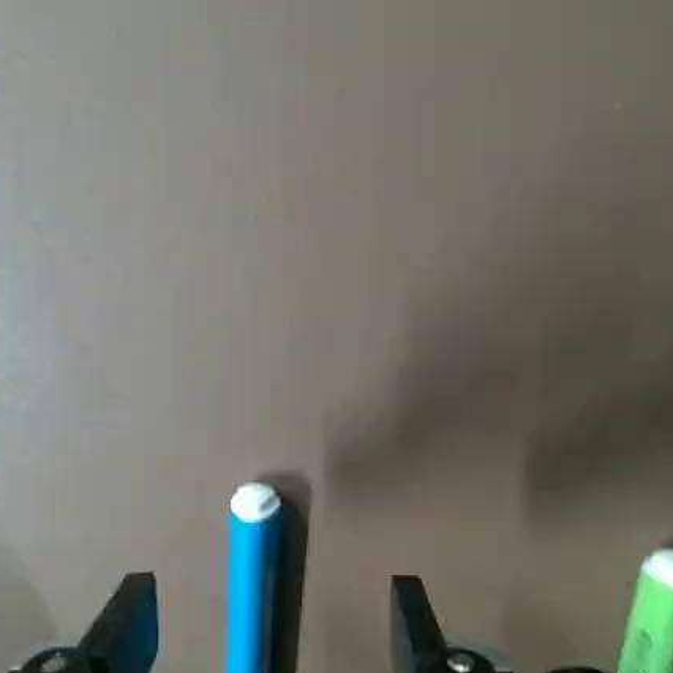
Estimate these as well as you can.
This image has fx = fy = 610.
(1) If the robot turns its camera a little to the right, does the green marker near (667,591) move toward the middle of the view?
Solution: yes
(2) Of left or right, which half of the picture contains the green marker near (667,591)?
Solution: right
